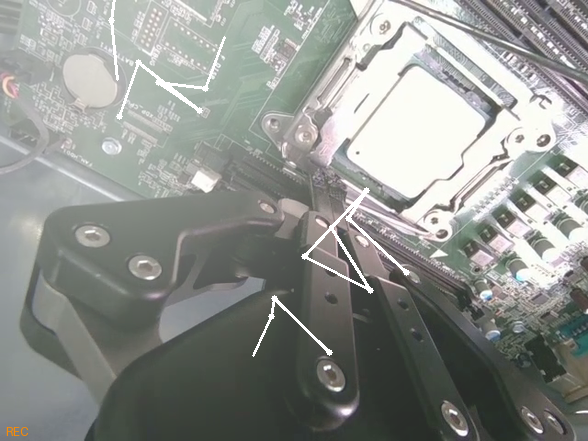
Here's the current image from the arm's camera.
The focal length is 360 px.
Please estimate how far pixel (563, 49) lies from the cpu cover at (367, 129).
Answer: Approx. 0.072 m.
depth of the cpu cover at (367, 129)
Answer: Approx. 0.139 m.
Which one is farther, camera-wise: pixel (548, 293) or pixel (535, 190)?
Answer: Pixel (548, 293).
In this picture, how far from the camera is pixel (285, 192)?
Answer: Approx. 0.159 m.
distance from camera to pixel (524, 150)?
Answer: Approx. 0.146 m.
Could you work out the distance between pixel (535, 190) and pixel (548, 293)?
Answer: Approx. 0.069 m.
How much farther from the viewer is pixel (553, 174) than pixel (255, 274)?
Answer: Approx. 0.042 m.
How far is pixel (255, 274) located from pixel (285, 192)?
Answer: Approx. 0.056 m.
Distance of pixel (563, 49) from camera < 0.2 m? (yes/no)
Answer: Yes.
